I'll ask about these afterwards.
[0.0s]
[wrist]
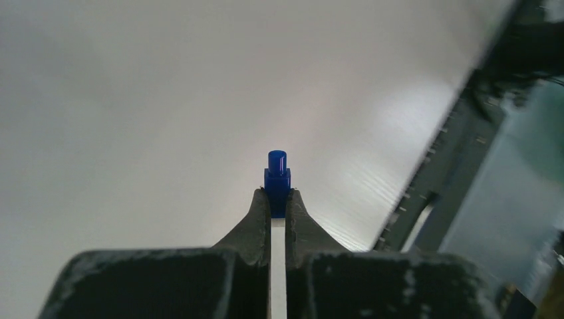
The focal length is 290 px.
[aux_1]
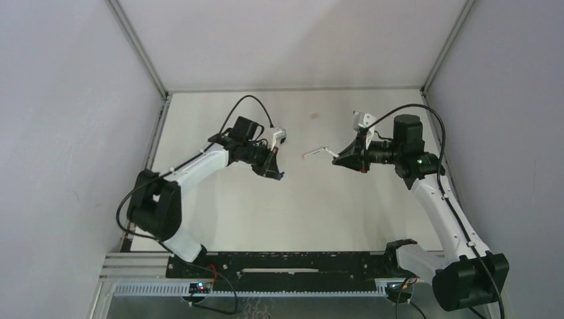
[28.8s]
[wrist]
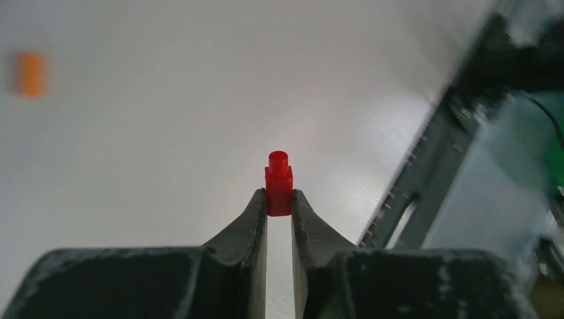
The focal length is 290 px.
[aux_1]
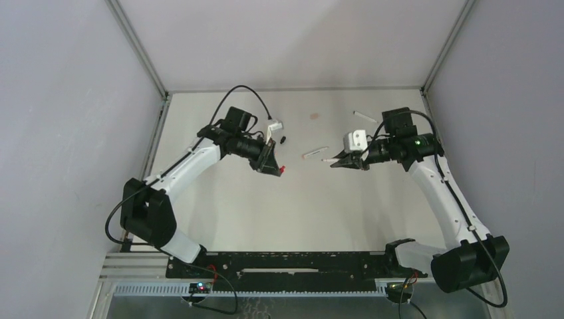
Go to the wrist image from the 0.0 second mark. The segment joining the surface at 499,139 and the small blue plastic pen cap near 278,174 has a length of 45.3 centimeters.
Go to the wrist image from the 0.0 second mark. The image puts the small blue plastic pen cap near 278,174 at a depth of 13.5 centimeters.
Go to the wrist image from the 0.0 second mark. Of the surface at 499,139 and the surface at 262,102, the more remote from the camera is the surface at 499,139.
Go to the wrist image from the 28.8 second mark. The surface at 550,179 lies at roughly 65.7 centimeters from the camera.
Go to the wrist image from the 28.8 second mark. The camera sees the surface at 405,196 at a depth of 41.5 centimeters.
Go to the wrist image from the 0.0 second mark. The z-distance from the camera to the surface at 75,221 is 19.3 centimeters.
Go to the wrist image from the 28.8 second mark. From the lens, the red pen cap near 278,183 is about 13.0 centimeters away.
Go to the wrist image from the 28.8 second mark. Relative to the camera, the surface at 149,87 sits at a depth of 24.1 centimeters.
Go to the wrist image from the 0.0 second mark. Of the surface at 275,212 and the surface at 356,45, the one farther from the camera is the surface at 356,45.
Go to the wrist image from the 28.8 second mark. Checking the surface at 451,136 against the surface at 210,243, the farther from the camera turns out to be the surface at 451,136.
